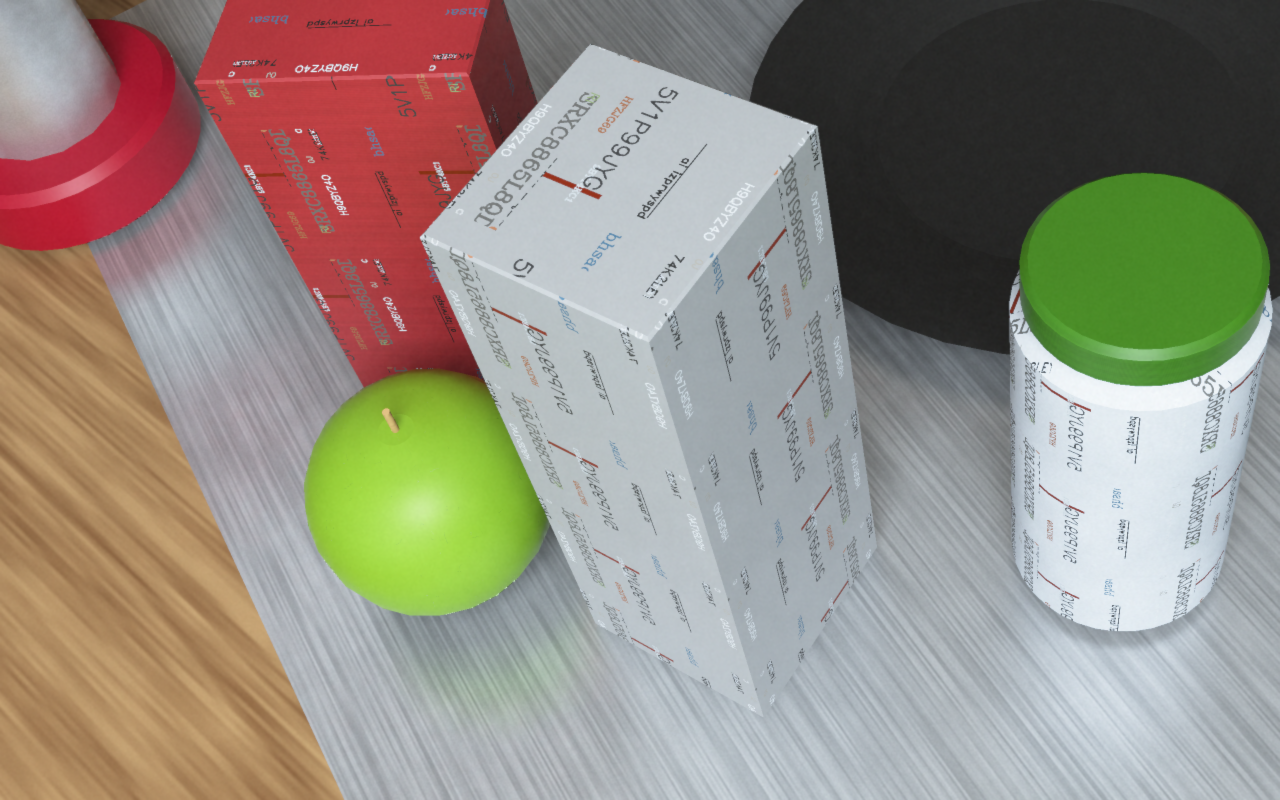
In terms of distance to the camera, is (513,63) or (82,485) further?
(82,485)

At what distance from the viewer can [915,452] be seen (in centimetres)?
57.6

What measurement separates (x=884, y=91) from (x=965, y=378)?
0.462 ft

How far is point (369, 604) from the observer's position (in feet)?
1.91

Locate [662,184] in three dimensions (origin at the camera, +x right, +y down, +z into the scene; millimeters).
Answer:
(5, -50, 391)

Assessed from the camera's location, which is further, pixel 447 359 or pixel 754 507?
pixel 447 359

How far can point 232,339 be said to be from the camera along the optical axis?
0.66 meters

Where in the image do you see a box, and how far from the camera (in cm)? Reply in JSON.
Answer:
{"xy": [367, 150], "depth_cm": 50.1}

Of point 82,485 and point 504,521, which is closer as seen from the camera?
point 504,521

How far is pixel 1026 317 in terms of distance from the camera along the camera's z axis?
431 mm

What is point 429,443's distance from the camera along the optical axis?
1.717ft

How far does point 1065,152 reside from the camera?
0.63m

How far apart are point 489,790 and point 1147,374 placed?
9.84 inches

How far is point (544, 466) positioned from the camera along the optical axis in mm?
470

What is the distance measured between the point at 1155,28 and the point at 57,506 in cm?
46.5

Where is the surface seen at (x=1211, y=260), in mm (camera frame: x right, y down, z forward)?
(143, -35, 417)

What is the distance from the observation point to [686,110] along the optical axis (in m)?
0.40

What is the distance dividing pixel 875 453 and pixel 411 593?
0.548 ft
